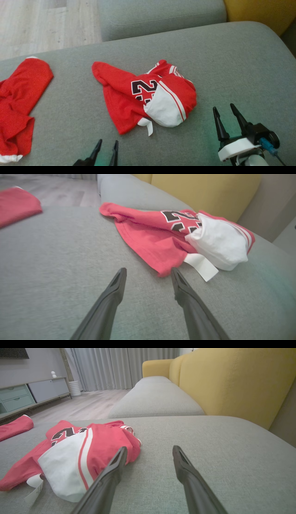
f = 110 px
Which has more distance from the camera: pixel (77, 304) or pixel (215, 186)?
pixel (215, 186)
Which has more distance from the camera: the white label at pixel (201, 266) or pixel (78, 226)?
pixel (78, 226)
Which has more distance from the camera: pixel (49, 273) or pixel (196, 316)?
pixel (49, 273)
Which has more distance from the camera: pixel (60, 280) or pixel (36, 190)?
pixel (36, 190)
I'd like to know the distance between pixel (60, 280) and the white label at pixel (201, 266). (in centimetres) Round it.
around 20 cm
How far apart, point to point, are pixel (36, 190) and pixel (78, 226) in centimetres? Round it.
around 224 cm
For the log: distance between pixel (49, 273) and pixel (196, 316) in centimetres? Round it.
around 17 cm
